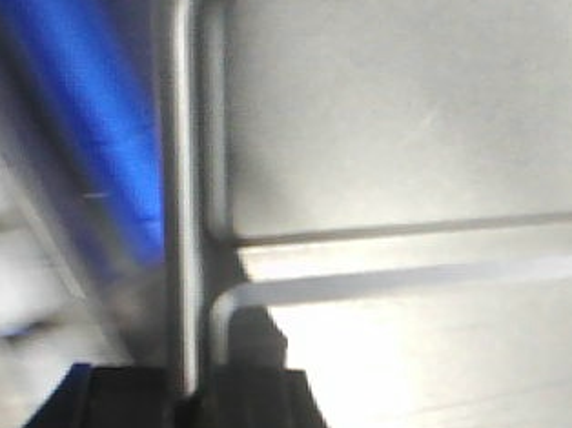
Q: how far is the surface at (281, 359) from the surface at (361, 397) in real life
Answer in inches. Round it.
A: 1 in.
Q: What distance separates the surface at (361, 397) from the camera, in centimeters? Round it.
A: 15 cm.
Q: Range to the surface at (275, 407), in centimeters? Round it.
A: 10 cm.
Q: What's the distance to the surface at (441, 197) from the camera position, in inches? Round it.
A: 5 in.
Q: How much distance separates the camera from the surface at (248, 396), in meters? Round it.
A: 0.10 m.
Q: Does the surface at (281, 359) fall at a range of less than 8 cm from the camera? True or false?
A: False.
